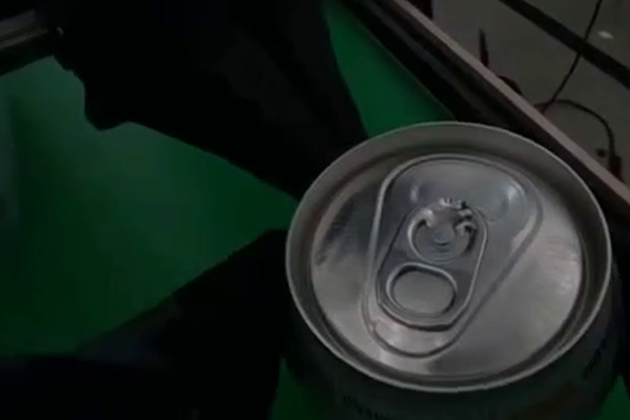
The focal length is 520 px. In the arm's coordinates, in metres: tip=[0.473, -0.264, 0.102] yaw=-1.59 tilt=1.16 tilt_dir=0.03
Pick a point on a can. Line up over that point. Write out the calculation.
Can: at (450, 273)
Going straight down, the gripper lands at: (435, 250)
Offset right in the image ~ 0.002 m
Offset up in the image ~ -0.015 m
Image right, in the arm's axes = (cos(yaw), sin(yaw)) = (cos(-1.59), sin(-1.59)) = (-0.019, -1.000)
Image up, in the arm's axes = (-sin(yaw), cos(yaw)) = (1.000, -0.019)
Move = offset right * image right + offset up * image up = 0.002 * (-0.019, -1.000) + (-0.015) * (1.000, -0.019) = (-0.015, -0.002) m
Target = tip + move = (0.473, -0.264) + (-0.015, -0.002) = (0.458, -0.266) m
Length of the move = sqrt((-0.015)**2 + (-0.002)**2) = 0.015 m
Already lined up (within 0.02 m)? 0.015 < 0.02, so yes
